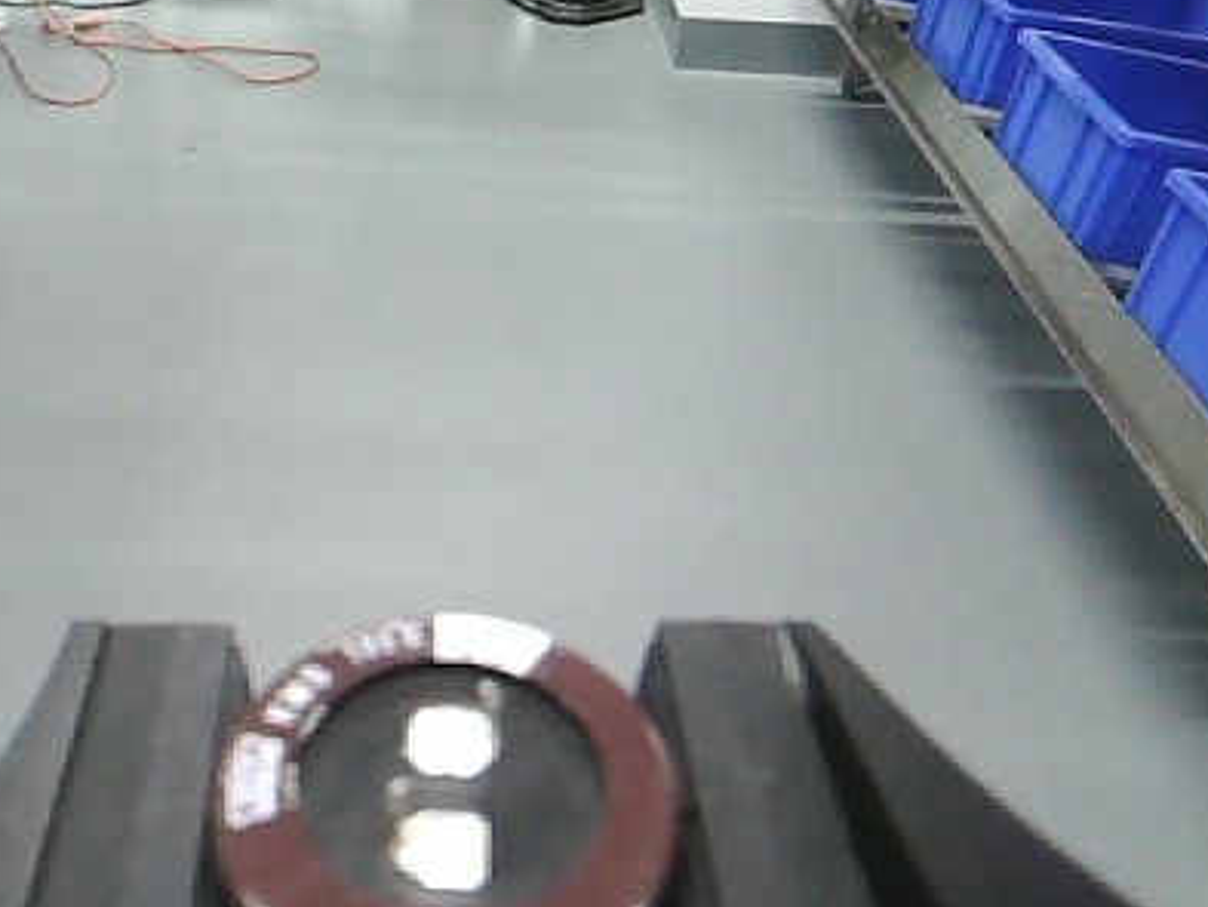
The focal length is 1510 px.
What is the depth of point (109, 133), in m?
2.755
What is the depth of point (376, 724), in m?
0.098
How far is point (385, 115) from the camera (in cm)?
291.7
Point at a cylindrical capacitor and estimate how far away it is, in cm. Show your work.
Location: (447, 797)
Endpoints: (219, 859), (671, 859)
Apparent size = 671 - 219 = 452 px
Real size: about 2.8 cm
Depth = focal length * real size / apparent size = 1510 * 2.8 / 452 = 9.4 cm
